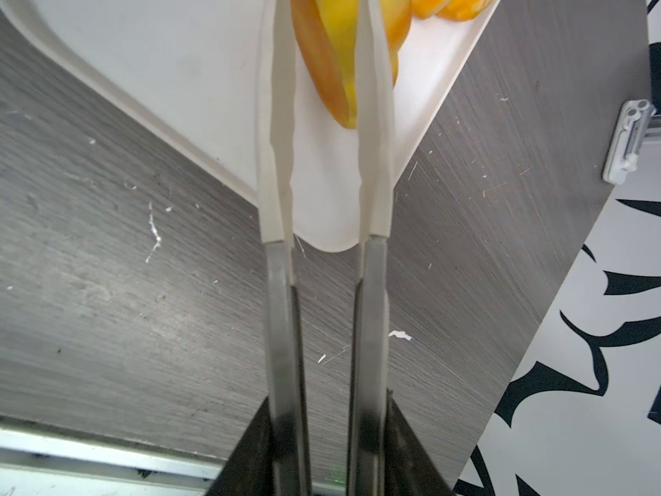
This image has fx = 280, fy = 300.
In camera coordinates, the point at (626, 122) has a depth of 0.42m.
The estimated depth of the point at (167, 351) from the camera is 0.17m.
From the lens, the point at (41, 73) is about 0.12m away.
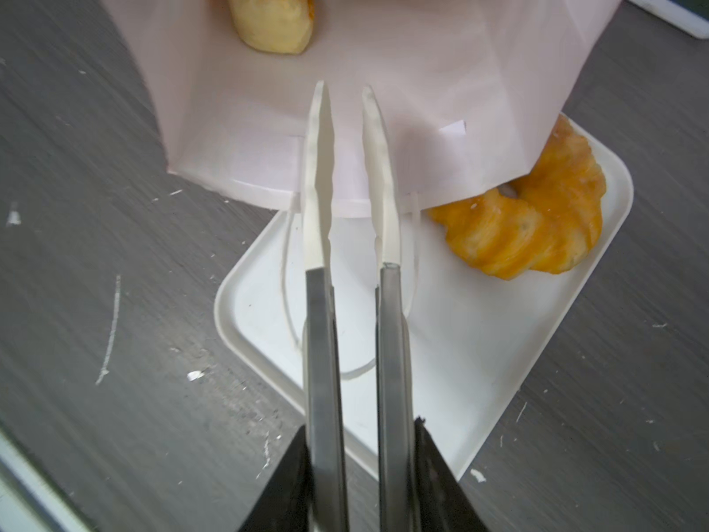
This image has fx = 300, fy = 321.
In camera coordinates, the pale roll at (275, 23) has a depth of 0.19m.
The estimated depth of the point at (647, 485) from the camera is 0.22m.
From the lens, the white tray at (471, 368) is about 0.23m away.
